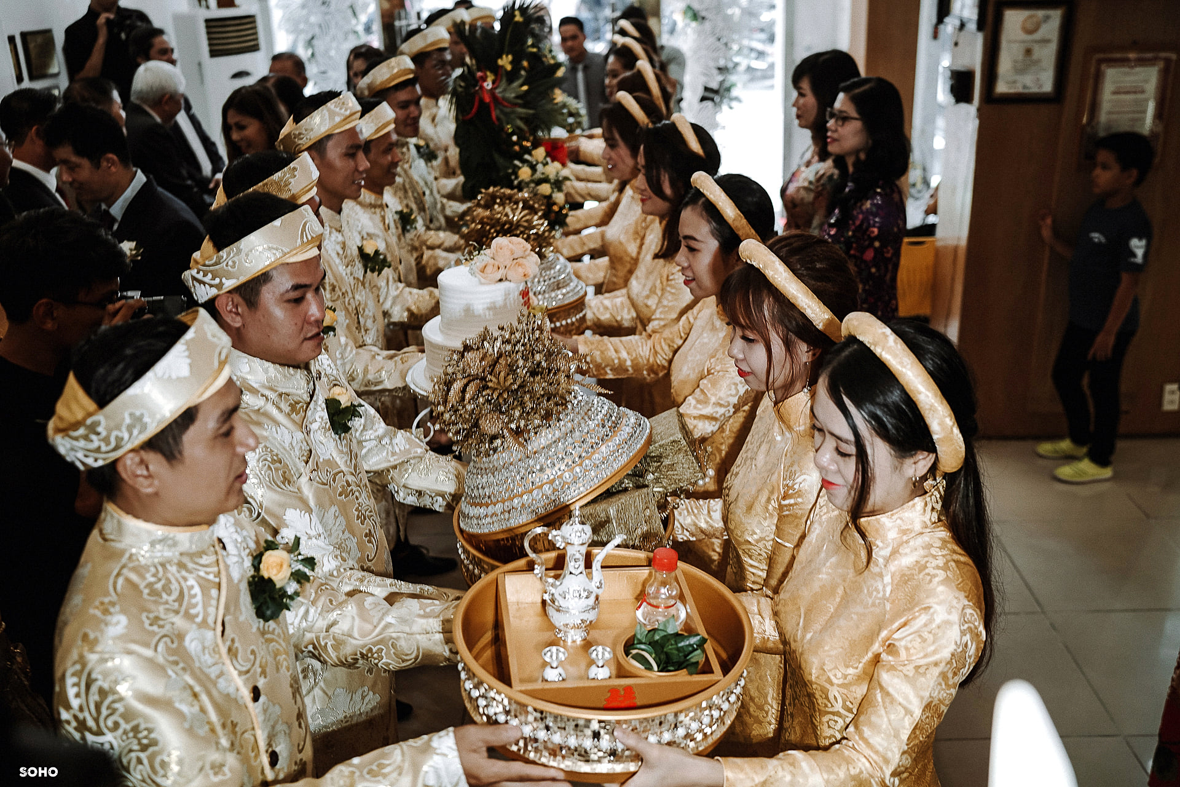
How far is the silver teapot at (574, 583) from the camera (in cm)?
195.1
